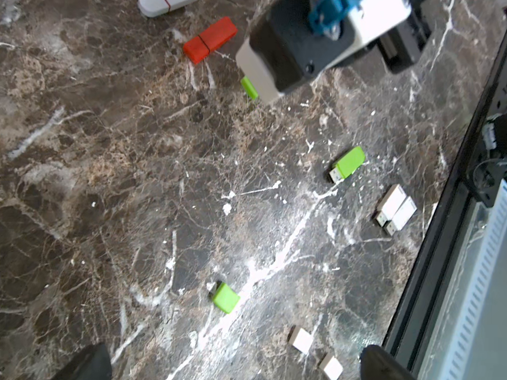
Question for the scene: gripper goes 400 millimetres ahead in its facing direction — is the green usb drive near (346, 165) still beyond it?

no

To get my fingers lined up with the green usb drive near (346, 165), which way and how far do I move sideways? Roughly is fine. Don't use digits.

right one hundred twenty millimetres

